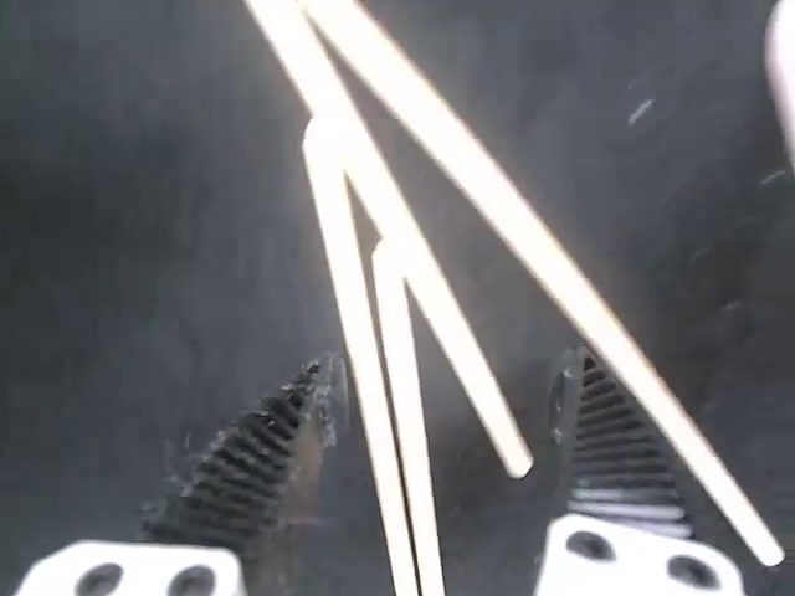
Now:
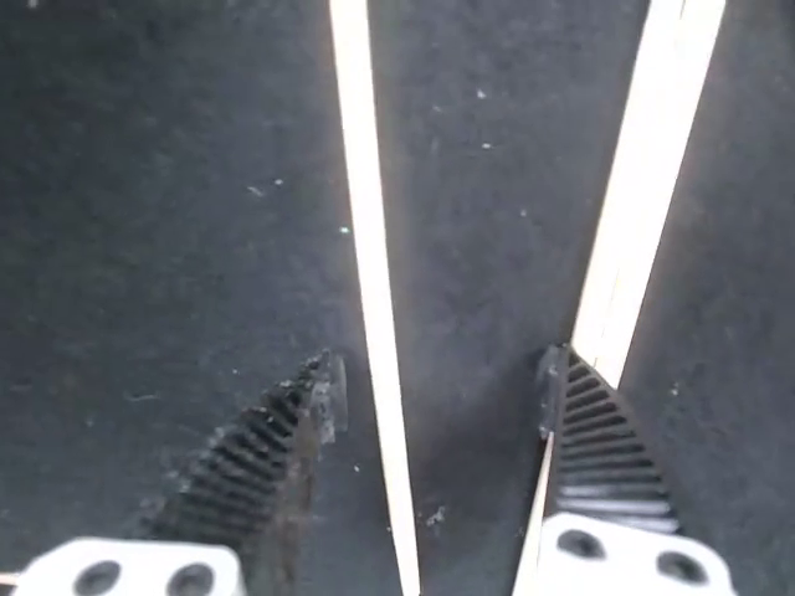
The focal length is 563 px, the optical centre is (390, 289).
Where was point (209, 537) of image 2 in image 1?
on the gripper
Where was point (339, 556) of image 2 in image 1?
out of view
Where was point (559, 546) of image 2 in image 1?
on the gripper
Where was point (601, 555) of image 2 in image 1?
on the gripper
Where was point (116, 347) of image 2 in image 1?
hidden
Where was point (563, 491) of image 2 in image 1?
on the gripper
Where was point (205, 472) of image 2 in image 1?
on the gripper
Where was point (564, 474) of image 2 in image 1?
on the gripper
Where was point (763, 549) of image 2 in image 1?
out of view
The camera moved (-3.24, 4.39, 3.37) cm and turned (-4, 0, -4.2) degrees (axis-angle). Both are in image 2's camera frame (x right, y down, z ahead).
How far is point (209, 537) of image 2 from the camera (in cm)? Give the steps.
In image 1: it moves with the camera, so can't triangulate
Depth ~ 8.1 cm
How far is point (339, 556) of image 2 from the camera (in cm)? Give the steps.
In image 1: out of view, so can't triangulate
Depth ~ 14.7 cm
